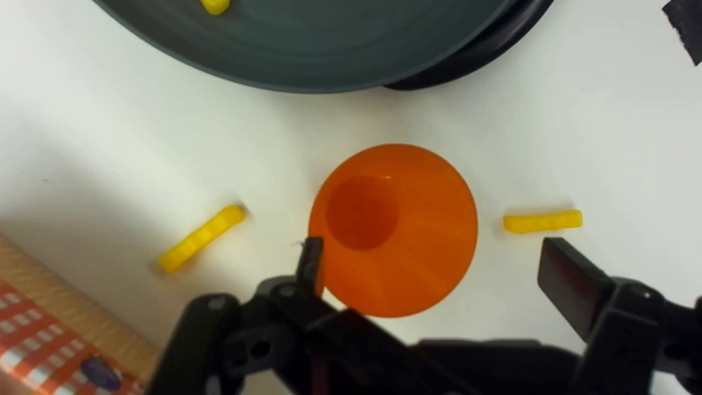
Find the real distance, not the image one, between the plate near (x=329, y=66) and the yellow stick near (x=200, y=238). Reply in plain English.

The actual distance between the plate near (x=329, y=66) and the yellow stick near (x=200, y=238) is close to 11.9 cm.

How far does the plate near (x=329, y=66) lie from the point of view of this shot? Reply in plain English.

The z-distance from the camera to the plate near (x=329, y=66) is 20.2 cm.

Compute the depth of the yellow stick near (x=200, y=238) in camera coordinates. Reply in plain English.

The scene depth at the yellow stick near (x=200, y=238) is 22.7 cm.

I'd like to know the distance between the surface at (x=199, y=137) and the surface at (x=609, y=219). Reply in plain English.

The distance of the surface at (x=199, y=137) from the surface at (x=609, y=219) is about 27.6 cm.

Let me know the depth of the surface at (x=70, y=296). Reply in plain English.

The distance between the lens and the surface at (x=70, y=296) is 20.9 cm.

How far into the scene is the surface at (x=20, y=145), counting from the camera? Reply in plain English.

The z-distance from the camera to the surface at (x=20, y=145) is 21.5 cm.

